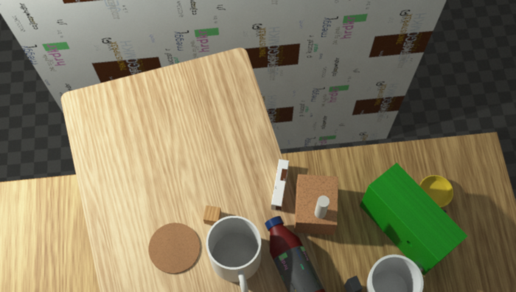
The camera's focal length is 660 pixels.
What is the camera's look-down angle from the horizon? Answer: 67°
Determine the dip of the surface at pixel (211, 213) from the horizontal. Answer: 0°
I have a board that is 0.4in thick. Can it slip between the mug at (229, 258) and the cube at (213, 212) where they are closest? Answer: yes
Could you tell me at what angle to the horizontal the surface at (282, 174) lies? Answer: 0°
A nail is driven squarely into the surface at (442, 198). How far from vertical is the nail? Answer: 0°
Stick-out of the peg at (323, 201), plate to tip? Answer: 2.5in
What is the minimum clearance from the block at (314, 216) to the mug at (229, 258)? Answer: 2.6in
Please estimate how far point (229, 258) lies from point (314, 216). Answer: 6.4in
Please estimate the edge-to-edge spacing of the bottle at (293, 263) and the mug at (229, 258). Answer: 0.5in
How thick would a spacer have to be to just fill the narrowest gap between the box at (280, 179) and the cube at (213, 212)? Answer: 3.4in
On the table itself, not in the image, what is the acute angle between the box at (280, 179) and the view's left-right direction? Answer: 80°
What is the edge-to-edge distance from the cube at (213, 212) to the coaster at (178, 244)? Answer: 0.9in
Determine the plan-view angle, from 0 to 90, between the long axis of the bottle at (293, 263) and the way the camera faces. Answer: 24°
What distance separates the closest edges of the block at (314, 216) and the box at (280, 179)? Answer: 0.8in
